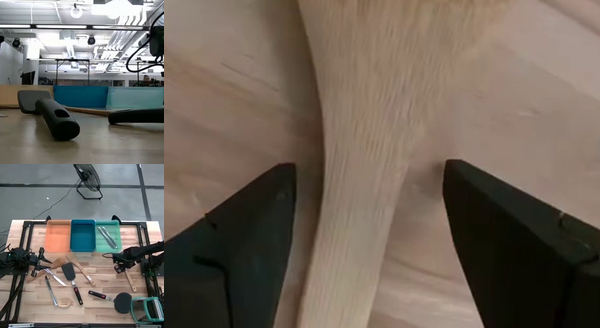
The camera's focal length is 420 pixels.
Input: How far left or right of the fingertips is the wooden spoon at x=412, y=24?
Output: Right: 0.5 cm
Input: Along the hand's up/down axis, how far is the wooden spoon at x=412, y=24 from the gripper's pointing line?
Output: Up: 4.0 cm
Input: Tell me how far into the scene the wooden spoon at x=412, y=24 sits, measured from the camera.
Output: 8.6 cm
